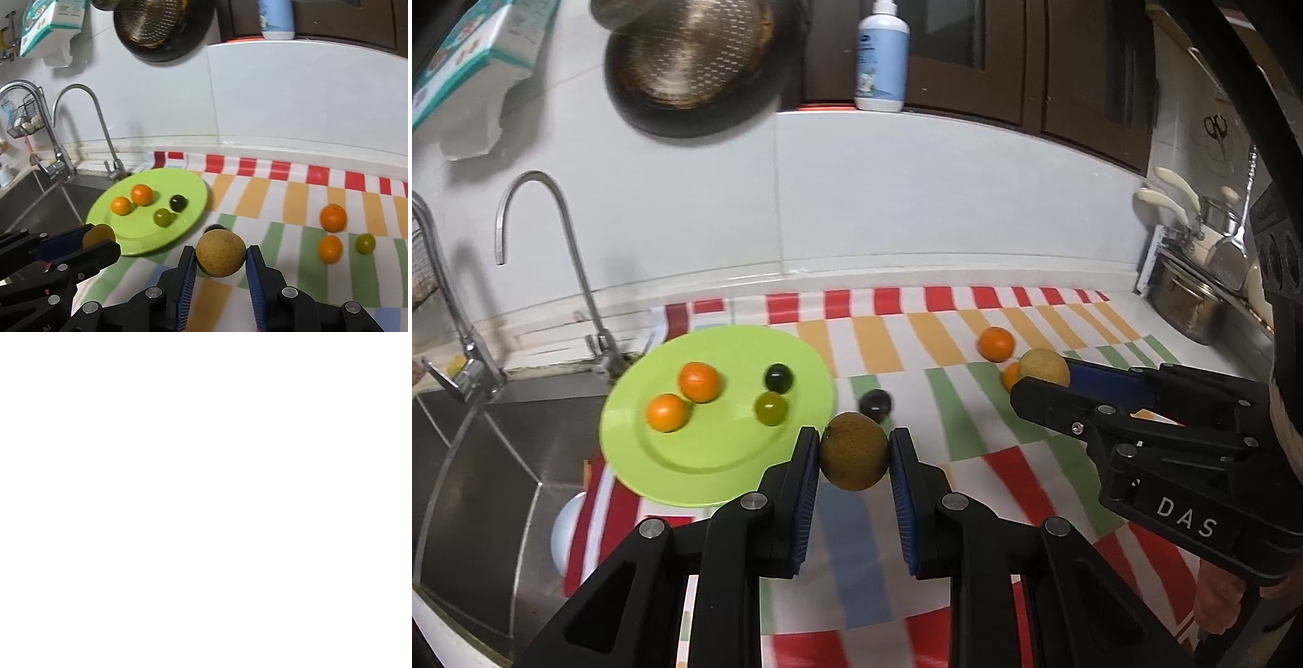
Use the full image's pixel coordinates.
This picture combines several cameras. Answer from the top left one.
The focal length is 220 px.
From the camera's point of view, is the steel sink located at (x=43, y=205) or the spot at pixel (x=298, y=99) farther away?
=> The steel sink located at (x=43, y=205)
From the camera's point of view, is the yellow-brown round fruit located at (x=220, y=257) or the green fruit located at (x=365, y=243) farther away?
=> The green fruit
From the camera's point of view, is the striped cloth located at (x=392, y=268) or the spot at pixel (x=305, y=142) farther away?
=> The spot at pixel (x=305, y=142)
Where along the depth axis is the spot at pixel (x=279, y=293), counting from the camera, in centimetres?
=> 6.9 cm
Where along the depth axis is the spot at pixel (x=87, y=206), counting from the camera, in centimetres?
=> 45.1 cm
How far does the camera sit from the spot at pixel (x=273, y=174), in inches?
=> 15.7 in
